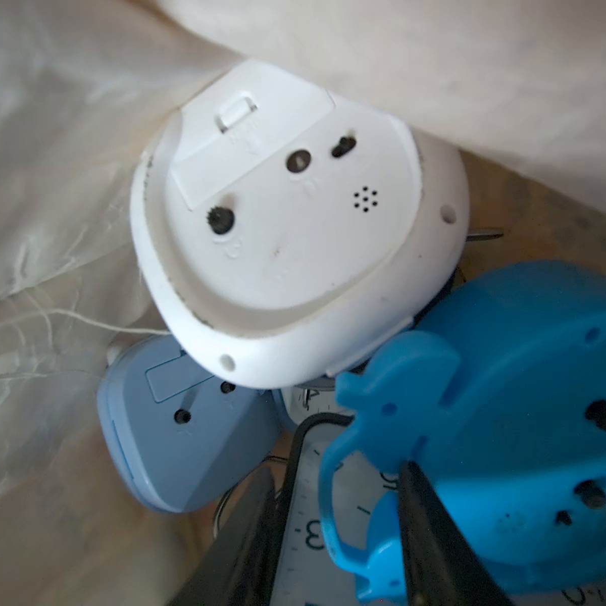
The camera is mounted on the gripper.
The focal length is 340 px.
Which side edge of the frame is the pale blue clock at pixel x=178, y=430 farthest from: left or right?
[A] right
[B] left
[A] right
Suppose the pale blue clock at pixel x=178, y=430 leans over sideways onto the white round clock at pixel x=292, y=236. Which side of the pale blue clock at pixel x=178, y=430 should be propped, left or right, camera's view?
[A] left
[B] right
[B] right
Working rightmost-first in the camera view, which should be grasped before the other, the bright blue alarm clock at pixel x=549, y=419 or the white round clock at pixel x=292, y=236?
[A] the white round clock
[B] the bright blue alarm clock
[B] the bright blue alarm clock
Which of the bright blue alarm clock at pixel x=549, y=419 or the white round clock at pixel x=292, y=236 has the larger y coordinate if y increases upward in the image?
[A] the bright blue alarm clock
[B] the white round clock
[B] the white round clock
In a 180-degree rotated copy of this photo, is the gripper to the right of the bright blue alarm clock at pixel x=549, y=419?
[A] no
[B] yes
[B] yes
